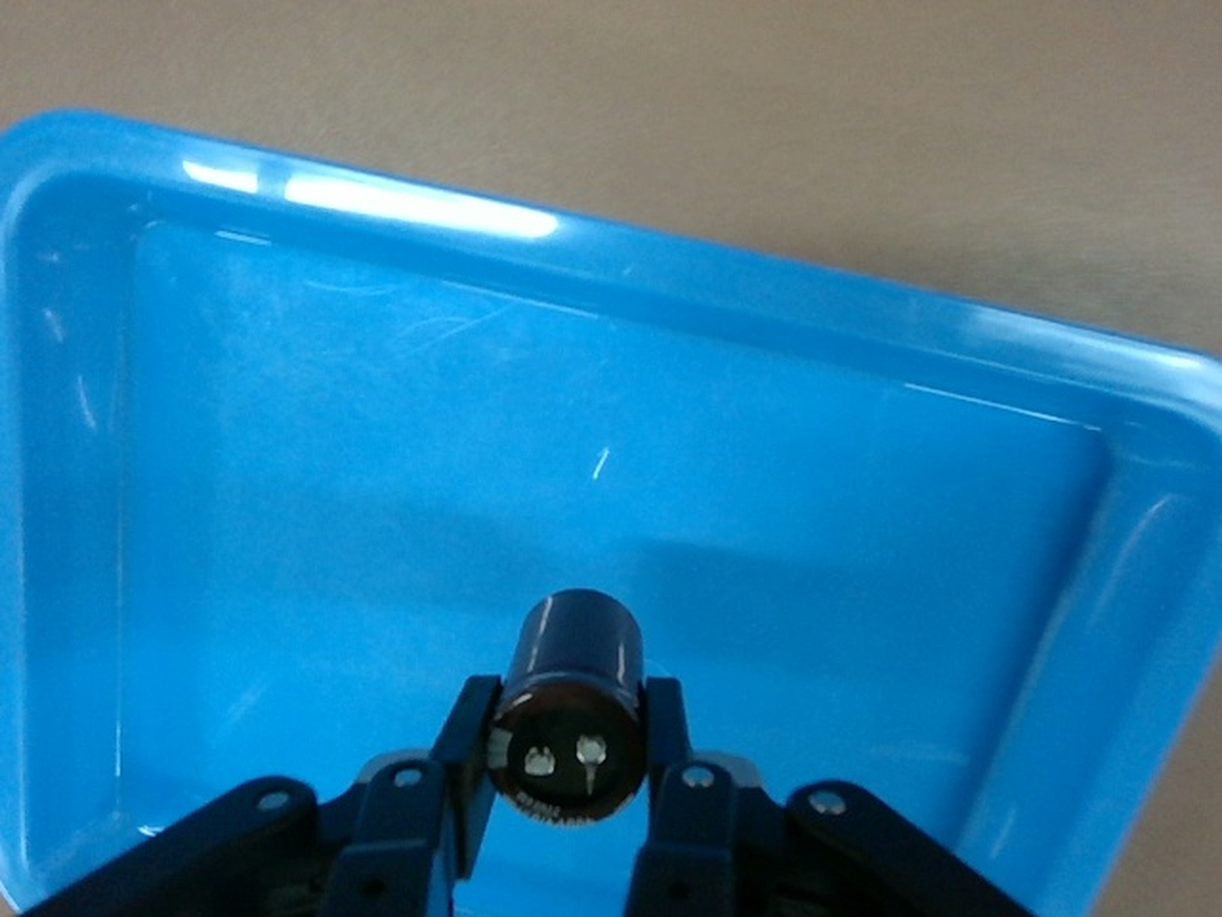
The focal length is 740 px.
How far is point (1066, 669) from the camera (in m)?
0.213
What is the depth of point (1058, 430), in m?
0.202
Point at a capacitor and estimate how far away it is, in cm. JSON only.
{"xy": [575, 677], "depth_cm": 13.6}
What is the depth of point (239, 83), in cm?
19.7
